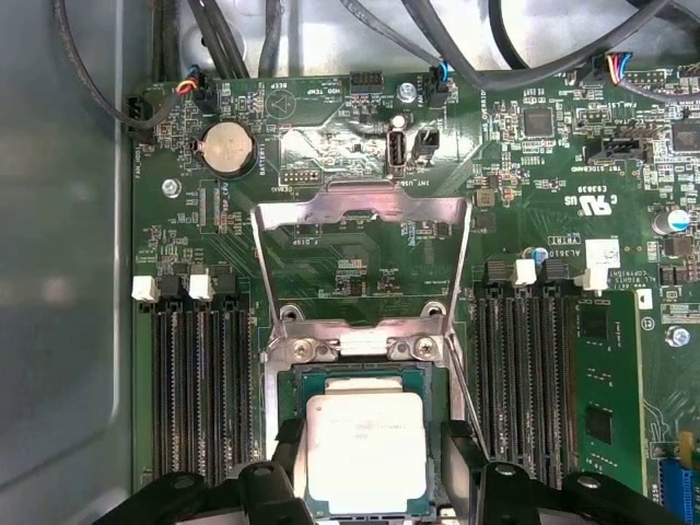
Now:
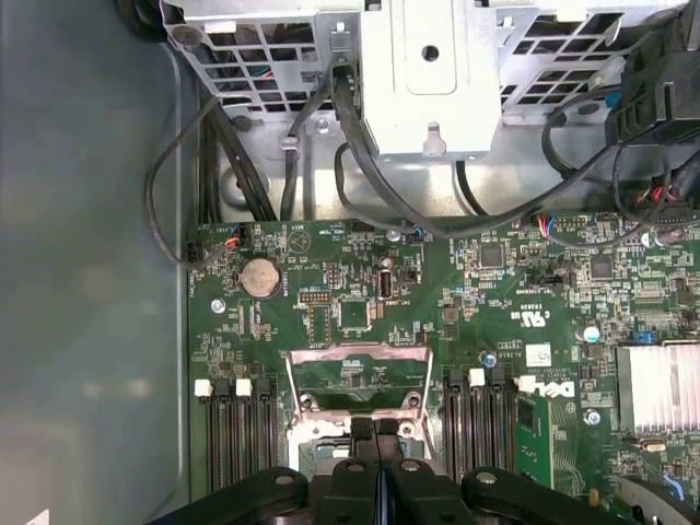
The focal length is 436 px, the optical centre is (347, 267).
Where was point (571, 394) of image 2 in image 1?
[648, 305]
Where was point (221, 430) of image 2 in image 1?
[173, 353]
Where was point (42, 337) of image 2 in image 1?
out of view
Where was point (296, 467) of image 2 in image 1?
[275, 408]
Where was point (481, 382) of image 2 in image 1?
[531, 278]
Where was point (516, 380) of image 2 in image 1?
[579, 278]
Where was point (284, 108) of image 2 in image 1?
out of view
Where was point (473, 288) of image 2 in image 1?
[513, 164]
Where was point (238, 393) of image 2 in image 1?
[194, 294]
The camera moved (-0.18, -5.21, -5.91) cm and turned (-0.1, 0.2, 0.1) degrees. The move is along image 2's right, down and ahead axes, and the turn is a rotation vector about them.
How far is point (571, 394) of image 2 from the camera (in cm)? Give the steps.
Same point in image 1: (648, 305)
Lens distortion: small
Without the rotation = (648, 305) rotated by (0.1, -0.2, -0.1) degrees = (646, 304)
Parallax in y = 304 - 394 = -90 px
Pixels from centre = 304 - 267 = 37 px
Depth = (focal length · move down - pixels from centre · move ahead) / parallax = (436 · (-5.21) - 37 · (-5.91)) / (-90) = (-2271.56 - (-218.67)) / (-90) = -2052.89 / (-90) = 22.8 cm
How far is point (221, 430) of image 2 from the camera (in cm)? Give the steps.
Same point in image 1: (173, 353)
Lens distortion: small
Without the rotation = (173, 353) rotated by (0.1, -0.2, -0.1) degrees = (171, 353)
Parallax in y = 353 - 430 = -77 px
Pixels from centre = 353 - 267 = 86 px
Depth = (focal length · move down - pixels from centre · move ahead) / parallax = (436 · (-5.21) - 86 · (-5.91)) / (-77) = (-2271.56 - (-508.26)) / (-77) = -1763.3 / (-77) = 22.9 cm
